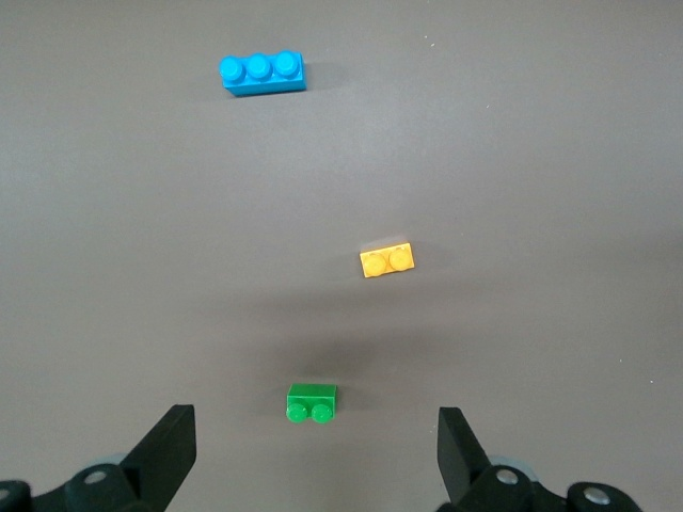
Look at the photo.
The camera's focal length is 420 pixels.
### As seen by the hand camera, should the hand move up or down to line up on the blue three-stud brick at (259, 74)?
up

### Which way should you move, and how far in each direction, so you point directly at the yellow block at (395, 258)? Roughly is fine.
7 centimeters right, 4 centimeters up

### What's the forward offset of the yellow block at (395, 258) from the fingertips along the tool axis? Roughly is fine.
34 centimeters

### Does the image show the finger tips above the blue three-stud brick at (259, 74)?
no

